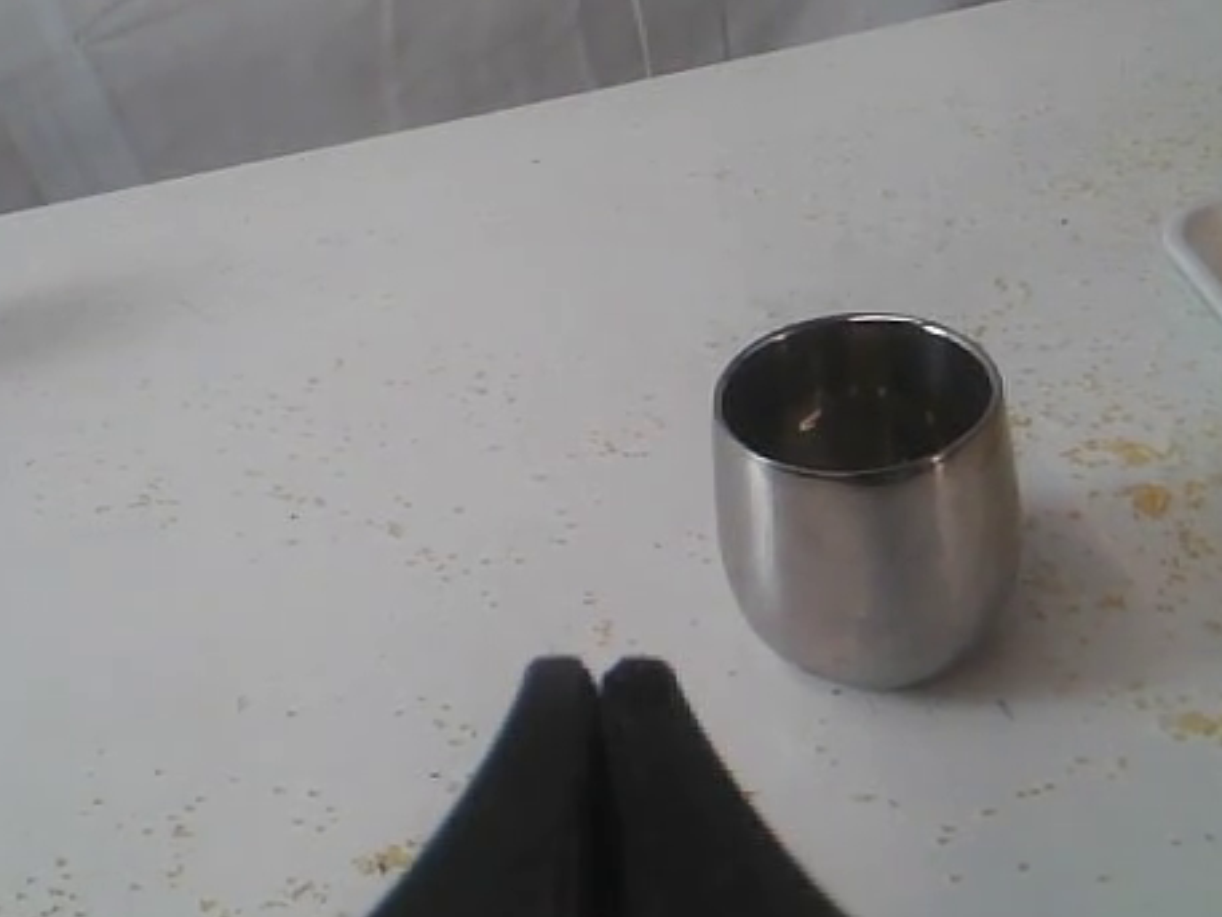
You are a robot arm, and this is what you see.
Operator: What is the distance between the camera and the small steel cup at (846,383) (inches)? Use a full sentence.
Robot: In this image, the depth of the small steel cup at (846,383) is roughly 13.3 in.
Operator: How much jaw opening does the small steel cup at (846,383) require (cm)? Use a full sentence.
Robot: The span of the small steel cup at (846,383) from edge to edge is 6.8 cm.
